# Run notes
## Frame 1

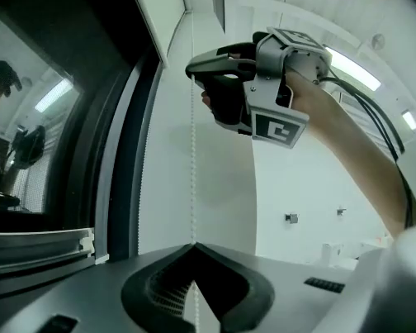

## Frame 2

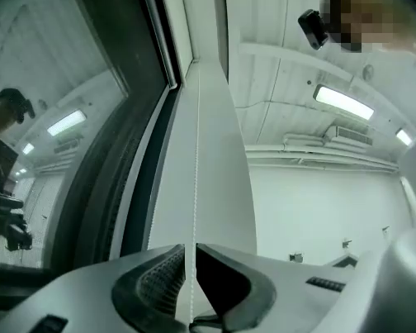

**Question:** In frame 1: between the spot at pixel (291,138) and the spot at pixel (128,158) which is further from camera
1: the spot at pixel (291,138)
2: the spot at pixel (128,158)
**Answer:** 2

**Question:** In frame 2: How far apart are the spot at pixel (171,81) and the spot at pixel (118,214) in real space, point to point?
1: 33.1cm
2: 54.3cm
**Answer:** 2

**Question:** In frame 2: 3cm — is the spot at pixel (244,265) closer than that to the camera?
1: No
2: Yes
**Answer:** 1

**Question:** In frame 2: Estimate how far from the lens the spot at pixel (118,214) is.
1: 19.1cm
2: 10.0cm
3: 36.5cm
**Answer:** 1

